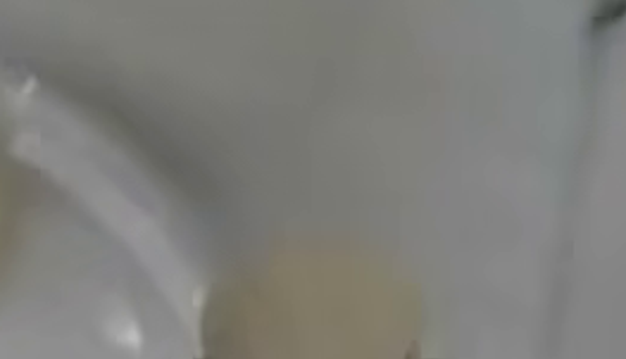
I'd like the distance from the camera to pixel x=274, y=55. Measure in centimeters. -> 38.8 cm
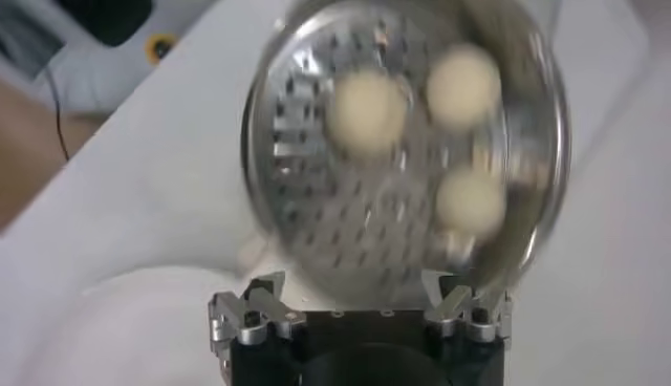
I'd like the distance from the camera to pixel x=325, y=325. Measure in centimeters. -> 15.3 cm
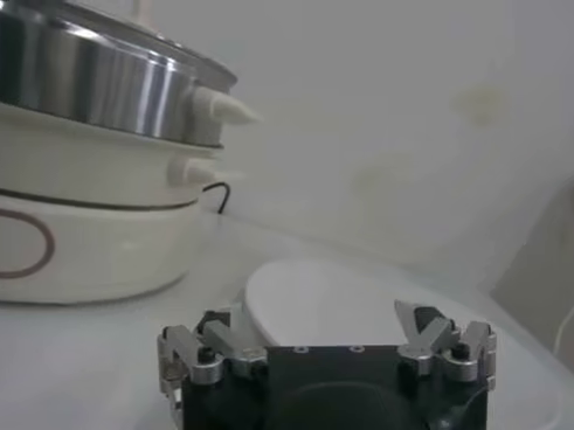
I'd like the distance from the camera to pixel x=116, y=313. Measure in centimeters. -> 32.7 cm
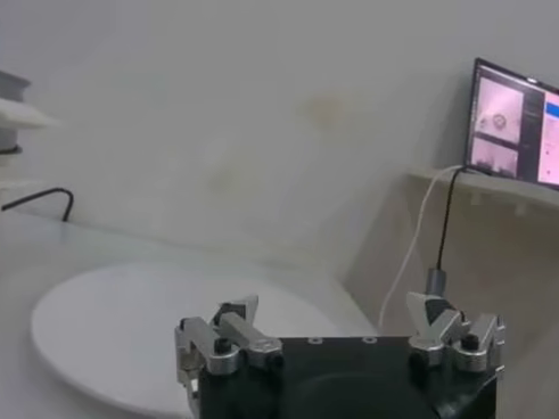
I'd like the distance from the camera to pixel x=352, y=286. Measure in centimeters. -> 81.4 cm
